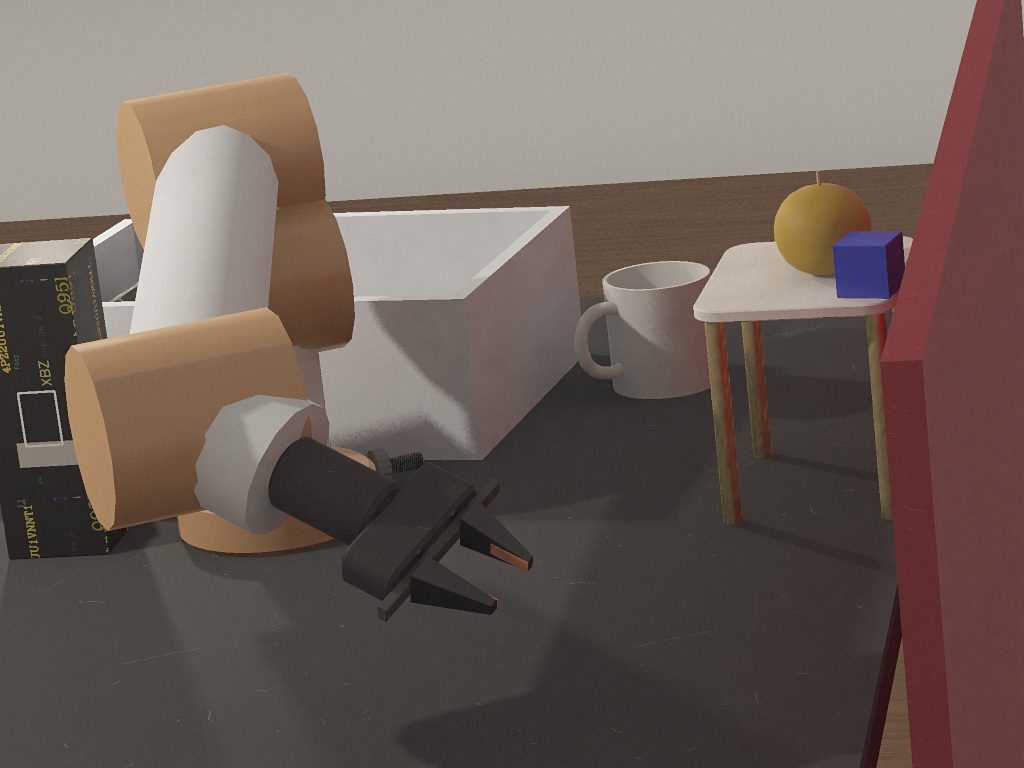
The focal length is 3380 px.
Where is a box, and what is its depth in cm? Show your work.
Position in the image: (35, 401)
Opposite edges: (31, 242), (70, 556)
Span in pixels = sqrt((70 - 31)^2 + (556 - 242)^2) = 316 px
Physical span: about 21.6 cm
Distance = focal length * physical span / span in pixels = 3380 * 21.6 / 316 = 231.0 cm
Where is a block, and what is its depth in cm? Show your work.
Position in the image: (869, 264)
Opposite edges: (869, 231), (869, 298)
Span in pixels = 298 - 231 = 67 px
Physical span: about 4.5 cm
Distance = focal length * physical span / span in pixels = 3380 * 4.5 / 67 = 227.0 cm
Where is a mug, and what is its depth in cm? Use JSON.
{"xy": [650, 331], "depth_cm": 250.3}
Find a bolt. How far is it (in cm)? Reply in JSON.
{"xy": [394, 462], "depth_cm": 237.7}
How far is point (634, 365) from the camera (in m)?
2.517
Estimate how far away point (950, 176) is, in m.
1.951
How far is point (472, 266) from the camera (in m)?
2.649
